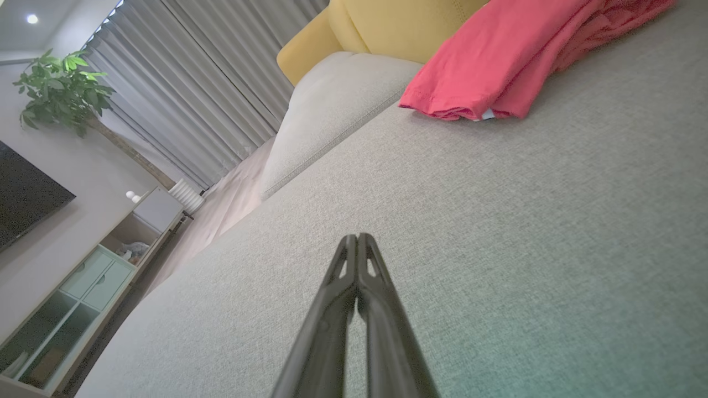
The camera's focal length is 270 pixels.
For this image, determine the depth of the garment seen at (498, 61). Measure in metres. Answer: 0.209 metres
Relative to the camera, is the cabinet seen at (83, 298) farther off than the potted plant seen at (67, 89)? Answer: no
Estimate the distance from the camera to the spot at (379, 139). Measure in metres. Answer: 0.337 metres
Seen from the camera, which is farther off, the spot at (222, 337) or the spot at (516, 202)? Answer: the spot at (222, 337)
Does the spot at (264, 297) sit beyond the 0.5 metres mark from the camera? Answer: no
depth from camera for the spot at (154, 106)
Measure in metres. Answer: 3.322 metres
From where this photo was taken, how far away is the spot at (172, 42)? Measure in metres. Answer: 3.000 metres
